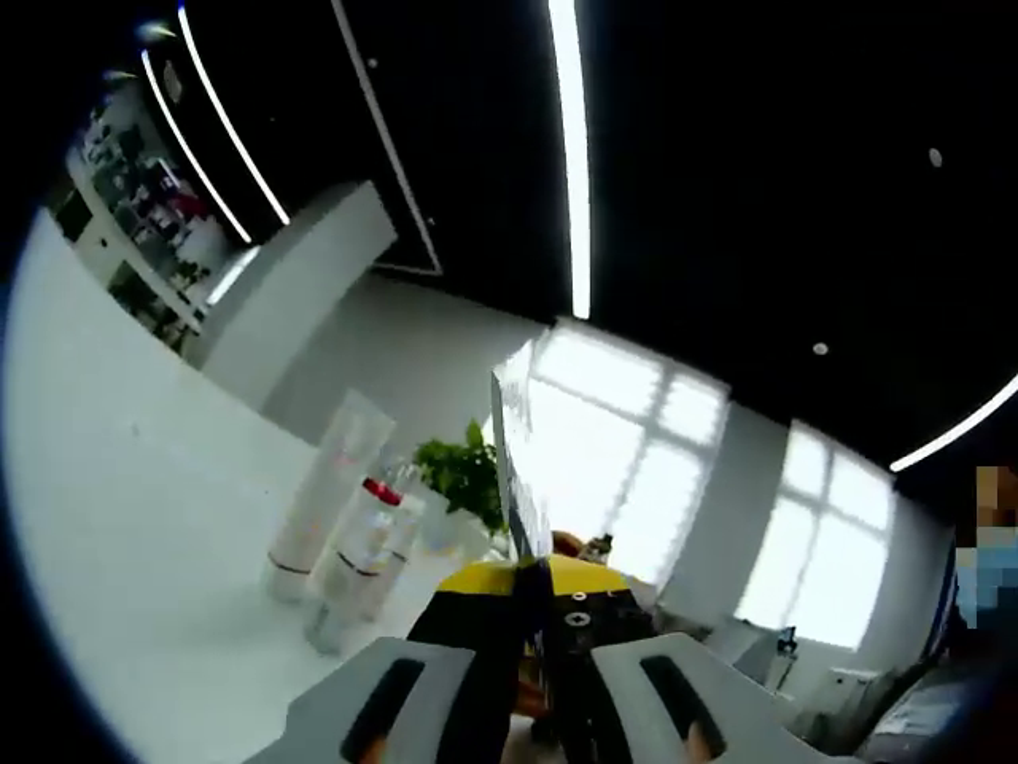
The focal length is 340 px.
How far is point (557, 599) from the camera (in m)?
0.076
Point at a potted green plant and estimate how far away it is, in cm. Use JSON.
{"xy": [457, 470], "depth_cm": 93.4}
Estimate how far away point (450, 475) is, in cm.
91.2
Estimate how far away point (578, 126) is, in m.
1.237
